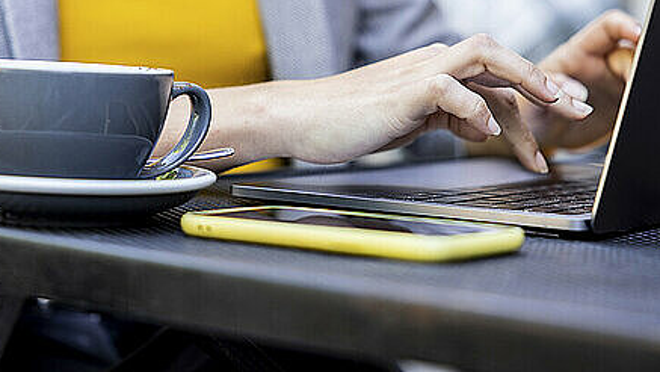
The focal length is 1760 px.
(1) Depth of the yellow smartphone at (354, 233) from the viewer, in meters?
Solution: 0.772 meters
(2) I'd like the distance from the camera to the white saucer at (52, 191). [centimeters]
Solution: 81.0 centimeters
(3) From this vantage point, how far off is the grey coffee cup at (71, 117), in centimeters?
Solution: 83.5 centimeters
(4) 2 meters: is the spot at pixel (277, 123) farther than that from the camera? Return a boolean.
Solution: false
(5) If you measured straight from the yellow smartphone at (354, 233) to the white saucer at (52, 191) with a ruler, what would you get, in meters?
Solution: 0.144 meters
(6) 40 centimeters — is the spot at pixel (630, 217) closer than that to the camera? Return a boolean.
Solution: false
